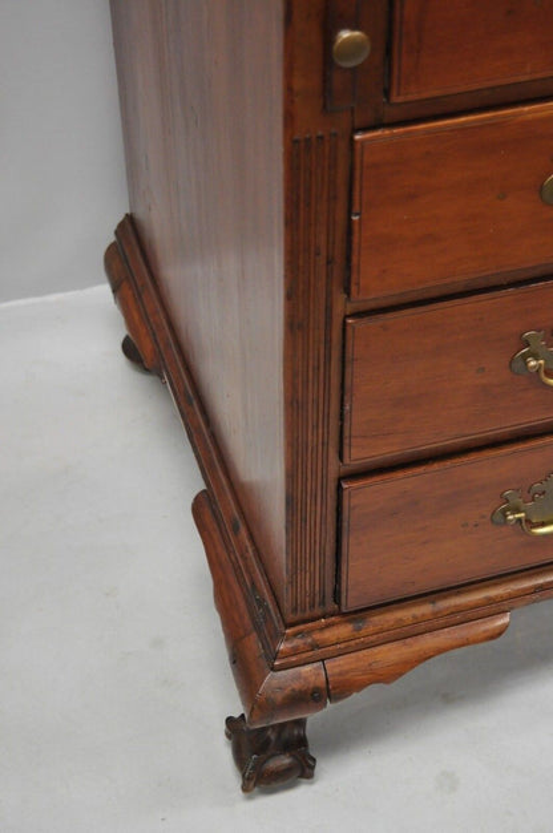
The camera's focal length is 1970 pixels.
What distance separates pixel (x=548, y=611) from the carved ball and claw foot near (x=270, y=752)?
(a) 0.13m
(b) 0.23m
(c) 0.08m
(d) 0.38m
(d) 0.38m
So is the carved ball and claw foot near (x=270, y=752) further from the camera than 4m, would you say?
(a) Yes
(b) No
(b) No
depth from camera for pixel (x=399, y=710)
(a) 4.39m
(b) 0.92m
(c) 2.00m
(c) 2.00m
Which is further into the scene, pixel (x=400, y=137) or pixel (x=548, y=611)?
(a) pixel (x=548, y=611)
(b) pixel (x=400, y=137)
(a) pixel (x=548, y=611)
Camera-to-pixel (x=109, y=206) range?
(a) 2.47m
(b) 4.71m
(a) 2.47m
